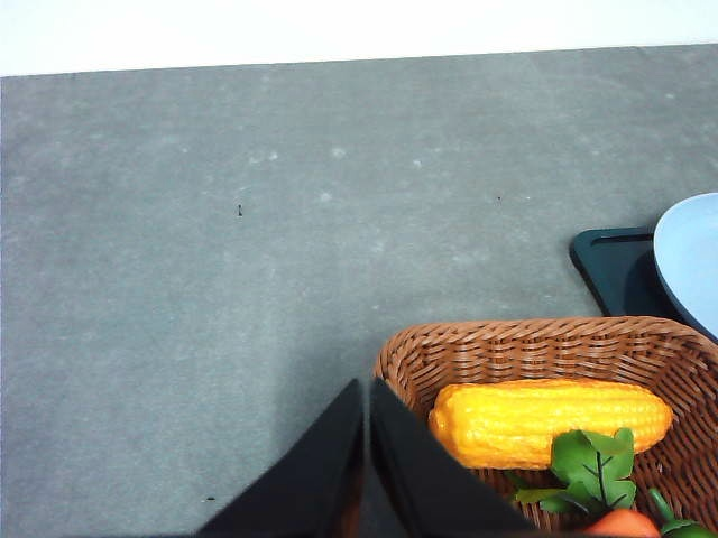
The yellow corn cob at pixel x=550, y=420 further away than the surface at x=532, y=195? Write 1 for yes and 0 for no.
0
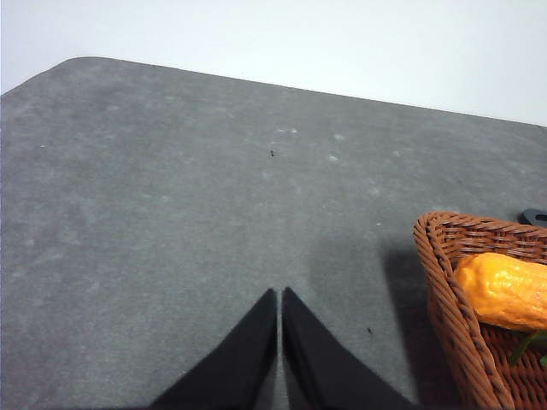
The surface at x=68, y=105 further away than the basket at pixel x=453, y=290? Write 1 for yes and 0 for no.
1
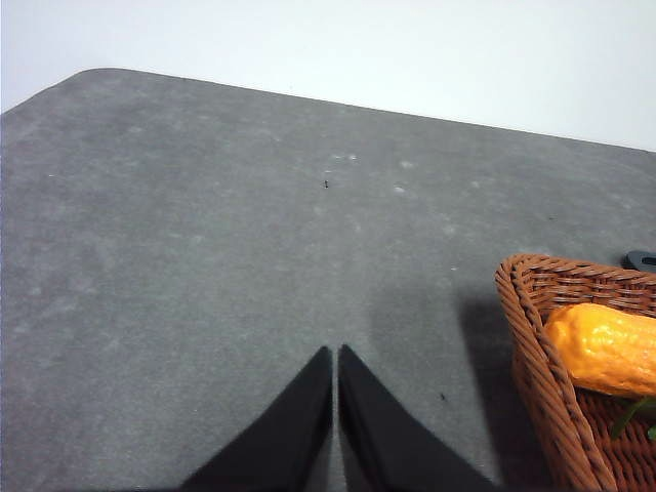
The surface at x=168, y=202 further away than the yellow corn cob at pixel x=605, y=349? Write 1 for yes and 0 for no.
1
